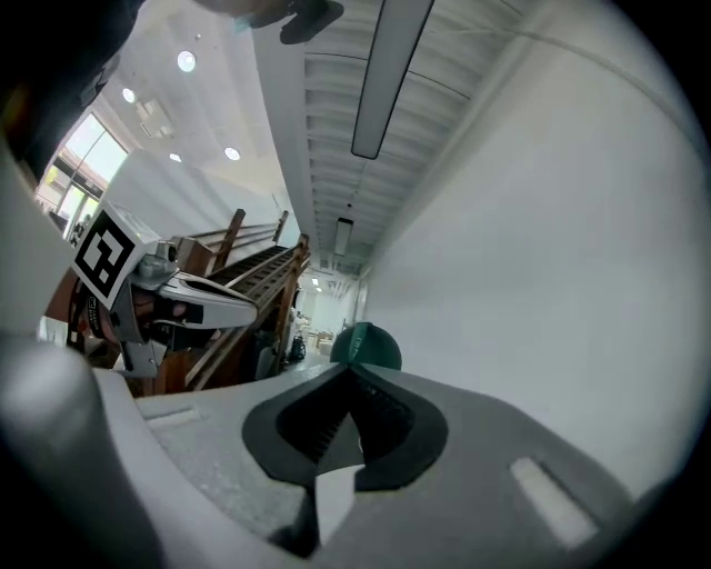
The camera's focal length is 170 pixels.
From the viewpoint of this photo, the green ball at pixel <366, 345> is eleven centimetres away.
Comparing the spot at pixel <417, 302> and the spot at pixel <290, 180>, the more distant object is the spot at pixel <290, 180>.
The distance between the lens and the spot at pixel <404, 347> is one hundred nine centimetres.
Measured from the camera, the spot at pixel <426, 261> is one hundred seven centimetres away.
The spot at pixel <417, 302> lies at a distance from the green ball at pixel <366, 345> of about one hundred eight centimetres.
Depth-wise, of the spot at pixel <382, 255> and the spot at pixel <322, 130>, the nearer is the spot at pixel <322, 130>.
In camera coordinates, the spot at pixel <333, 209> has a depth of two hundred thirty centimetres.
